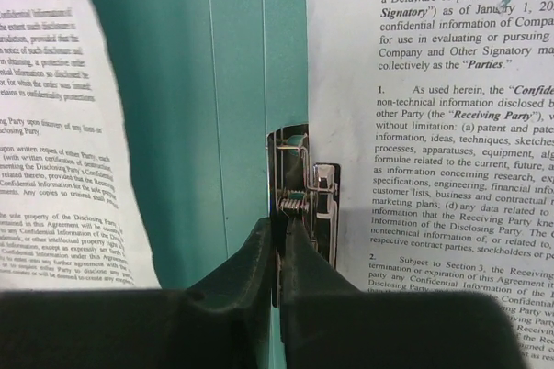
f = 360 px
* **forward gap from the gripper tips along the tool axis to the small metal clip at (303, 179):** 1.4 centimetres
